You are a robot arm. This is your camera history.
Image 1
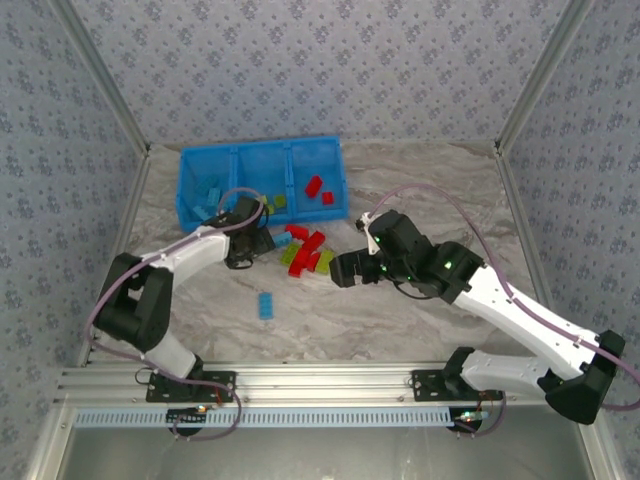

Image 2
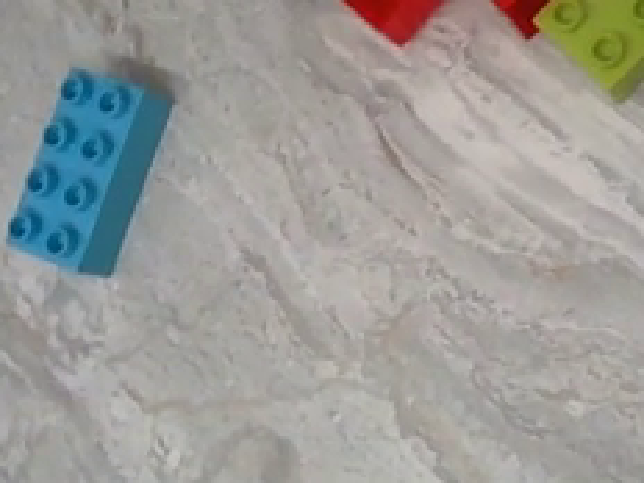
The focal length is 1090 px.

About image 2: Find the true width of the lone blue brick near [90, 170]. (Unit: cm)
3.8cm

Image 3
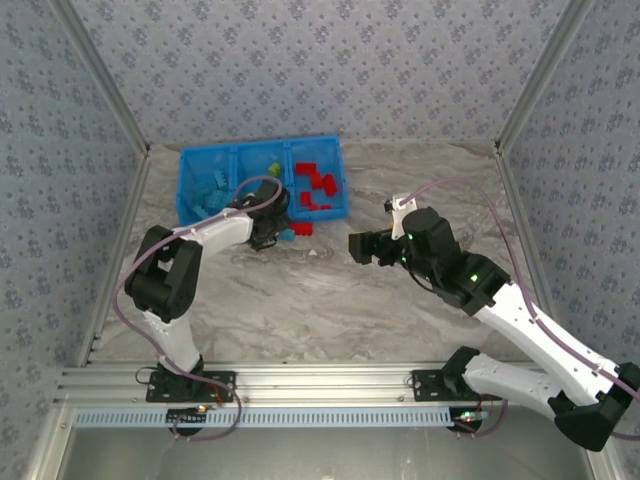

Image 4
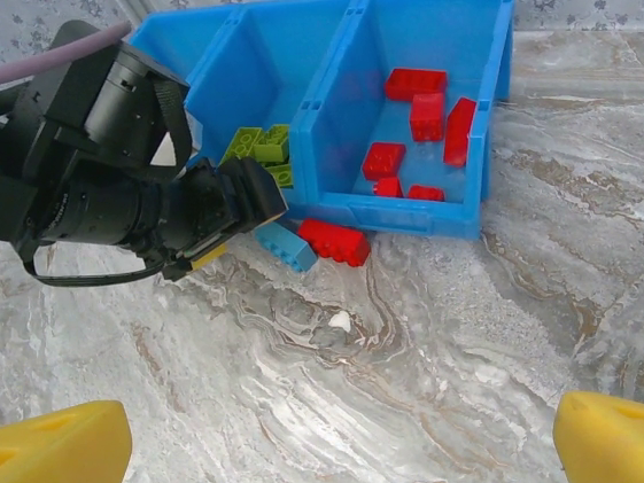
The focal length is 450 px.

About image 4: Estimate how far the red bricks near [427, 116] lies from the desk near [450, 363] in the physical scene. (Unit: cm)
24.7cm

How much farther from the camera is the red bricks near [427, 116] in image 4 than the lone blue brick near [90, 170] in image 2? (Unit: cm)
10.1cm

